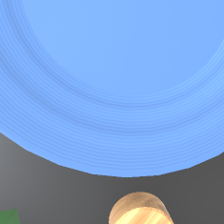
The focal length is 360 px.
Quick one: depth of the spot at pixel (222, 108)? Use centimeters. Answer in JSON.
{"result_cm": 19.4}
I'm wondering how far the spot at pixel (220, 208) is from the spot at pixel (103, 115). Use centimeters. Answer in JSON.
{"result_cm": 9.3}
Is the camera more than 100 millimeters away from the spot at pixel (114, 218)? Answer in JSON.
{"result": true}
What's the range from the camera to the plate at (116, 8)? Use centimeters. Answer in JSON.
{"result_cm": 19.6}
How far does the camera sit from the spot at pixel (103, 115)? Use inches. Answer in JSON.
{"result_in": 7.7}
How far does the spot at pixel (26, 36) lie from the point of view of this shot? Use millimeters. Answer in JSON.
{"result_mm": 195}
